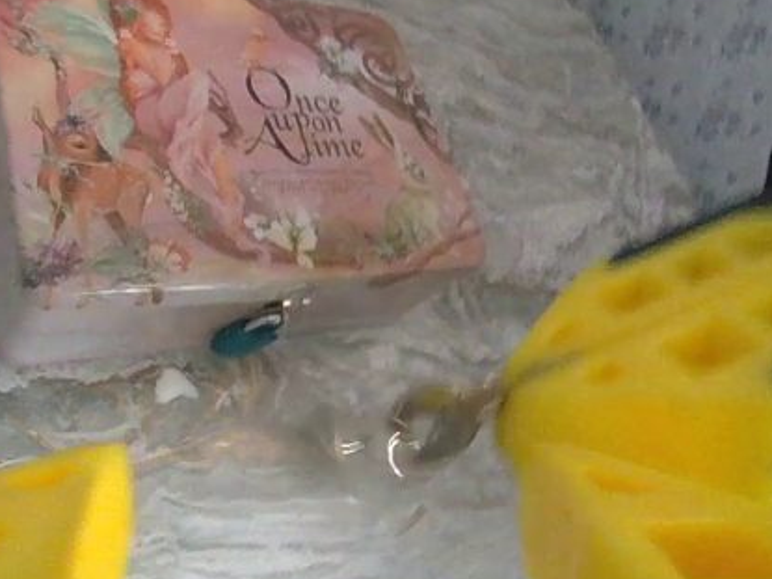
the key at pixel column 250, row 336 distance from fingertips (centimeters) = 26.5
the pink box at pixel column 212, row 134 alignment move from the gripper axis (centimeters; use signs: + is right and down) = (-5.2, 4.6)
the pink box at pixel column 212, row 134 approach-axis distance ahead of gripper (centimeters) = 25.9
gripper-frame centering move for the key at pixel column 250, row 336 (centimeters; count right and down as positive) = (-3.5, 13.6)
